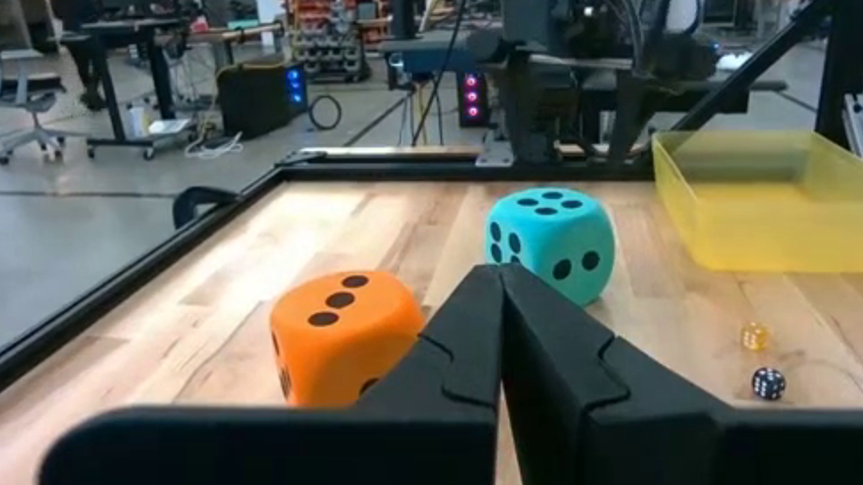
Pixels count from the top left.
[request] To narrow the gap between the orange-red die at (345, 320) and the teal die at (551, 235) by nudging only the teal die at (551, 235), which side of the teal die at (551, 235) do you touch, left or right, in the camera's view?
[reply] right
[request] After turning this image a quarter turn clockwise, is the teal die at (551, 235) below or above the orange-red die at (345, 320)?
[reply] below
